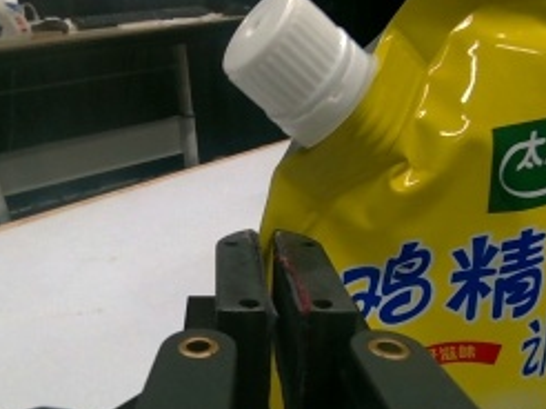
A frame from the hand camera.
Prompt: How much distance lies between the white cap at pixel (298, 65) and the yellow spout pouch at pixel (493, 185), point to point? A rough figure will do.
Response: ~0.05 m

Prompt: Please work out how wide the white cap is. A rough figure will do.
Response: I'd put it at 0.03 m.

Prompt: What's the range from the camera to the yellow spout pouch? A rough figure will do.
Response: The yellow spout pouch sits about 0.10 m away.

